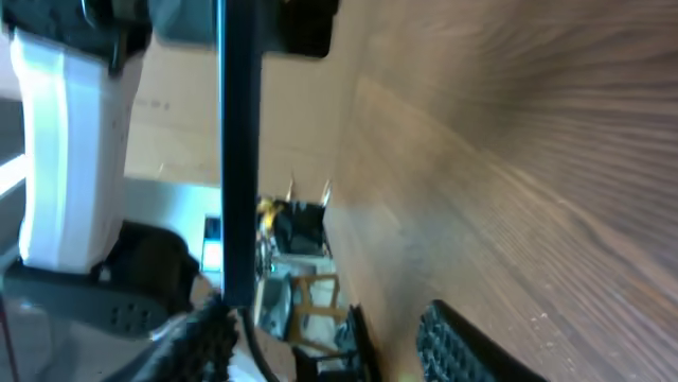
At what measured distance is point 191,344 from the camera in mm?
67

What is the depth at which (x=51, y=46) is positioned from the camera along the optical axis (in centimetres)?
20.0

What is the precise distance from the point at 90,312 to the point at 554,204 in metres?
0.386

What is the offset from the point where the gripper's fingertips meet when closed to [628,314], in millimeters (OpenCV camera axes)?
(175, 40, 108)

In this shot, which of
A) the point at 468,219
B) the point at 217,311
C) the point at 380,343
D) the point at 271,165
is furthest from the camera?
the point at 271,165

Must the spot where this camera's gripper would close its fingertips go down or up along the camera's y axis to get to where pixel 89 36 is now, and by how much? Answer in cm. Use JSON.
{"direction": "up", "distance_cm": 12.5}

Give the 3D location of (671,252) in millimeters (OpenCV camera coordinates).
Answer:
(185, 34, 188)

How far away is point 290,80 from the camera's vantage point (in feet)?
2.949

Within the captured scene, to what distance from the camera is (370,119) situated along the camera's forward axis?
703 millimetres

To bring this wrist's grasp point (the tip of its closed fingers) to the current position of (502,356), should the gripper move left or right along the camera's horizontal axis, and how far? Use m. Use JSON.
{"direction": "right", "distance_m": 0.031}

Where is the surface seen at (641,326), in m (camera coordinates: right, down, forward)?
(0.176, 0.079, 0.196)

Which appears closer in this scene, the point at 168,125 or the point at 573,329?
the point at 573,329

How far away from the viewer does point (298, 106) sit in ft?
3.047

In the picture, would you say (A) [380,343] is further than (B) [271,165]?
No

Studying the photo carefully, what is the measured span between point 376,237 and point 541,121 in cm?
34.6

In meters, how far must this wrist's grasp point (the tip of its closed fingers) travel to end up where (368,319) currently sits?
0.514

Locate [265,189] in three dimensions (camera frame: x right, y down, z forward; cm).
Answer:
(-20.9, -0.1, 101.9)

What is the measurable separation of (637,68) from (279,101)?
796mm

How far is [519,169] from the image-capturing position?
299 millimetres

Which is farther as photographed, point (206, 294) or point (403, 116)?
point (403, 116)

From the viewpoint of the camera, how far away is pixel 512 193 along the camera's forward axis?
30.3cm

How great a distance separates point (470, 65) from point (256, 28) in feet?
1.240

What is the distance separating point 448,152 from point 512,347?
218 millimetres

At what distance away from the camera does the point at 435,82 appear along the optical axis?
462mm

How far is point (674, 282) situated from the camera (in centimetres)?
18.4

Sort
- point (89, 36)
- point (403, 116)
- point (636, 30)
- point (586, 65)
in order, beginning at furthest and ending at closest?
point (403, 116) → point (586, 65) → point (636, 30) → point (89, 36)

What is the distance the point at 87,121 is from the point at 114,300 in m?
0.153
